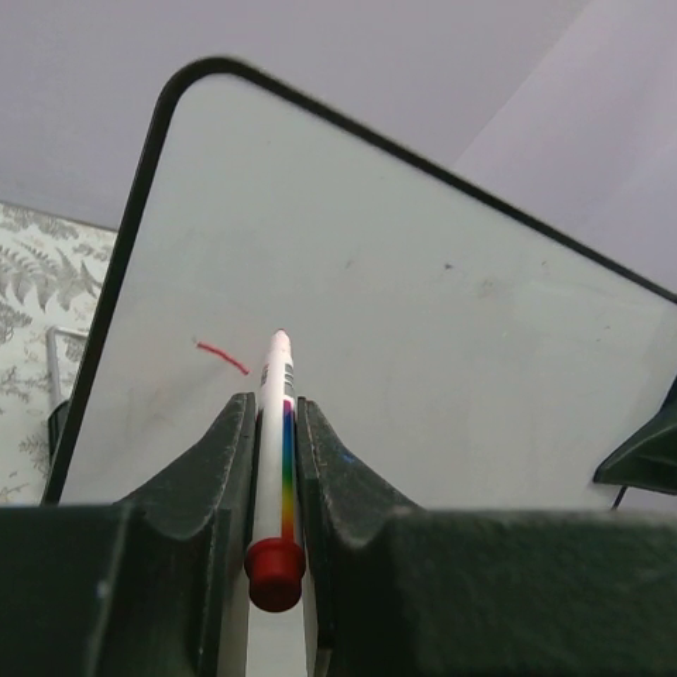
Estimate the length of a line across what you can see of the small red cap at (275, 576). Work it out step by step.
Physical size ≈ 1.1 cm
Endpoints: (275, 538), (275, 611)
Size in pixels = 611 − 538 = 73 px
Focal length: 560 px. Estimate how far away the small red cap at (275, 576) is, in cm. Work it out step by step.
Distance from the camera = focal length × physical size / size in pixels = 560 × 1.1 / 73 = 8.4 cm
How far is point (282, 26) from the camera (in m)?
0.617
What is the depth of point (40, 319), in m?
0.457
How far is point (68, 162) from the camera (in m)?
0.602
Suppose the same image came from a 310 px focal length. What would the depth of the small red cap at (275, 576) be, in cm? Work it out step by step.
Distance from the camera = focal length × physical size / size in pixels = 310 × 1.1 / 73 = 4.7 cm
